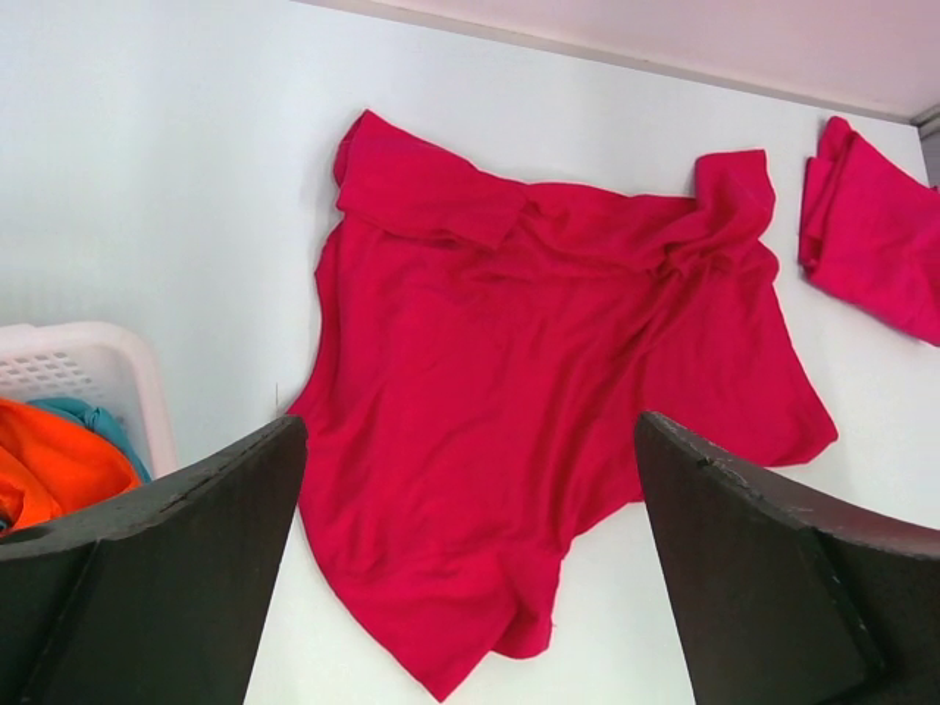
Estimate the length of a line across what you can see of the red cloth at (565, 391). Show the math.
Real size: about 44.3 cm
Edge pixels: (540, 650), (586, 187)
Size in the image = sqrt((586 - 540)^2 + (650 - 187)^2) = 465 px
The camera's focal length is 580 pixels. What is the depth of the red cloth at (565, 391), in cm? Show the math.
Distance from the camera = focal length * real size / size in the image = 580 * 44.3 / 465 = 55.3 cm
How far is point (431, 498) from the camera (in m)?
0.490
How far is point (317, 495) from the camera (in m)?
0.457
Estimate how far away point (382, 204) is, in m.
0.512
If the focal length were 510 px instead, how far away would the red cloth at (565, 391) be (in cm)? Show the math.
Distance from the camera = focal length * real size / size in the image = 510 * 44.3 / 465 = 48.6 cm
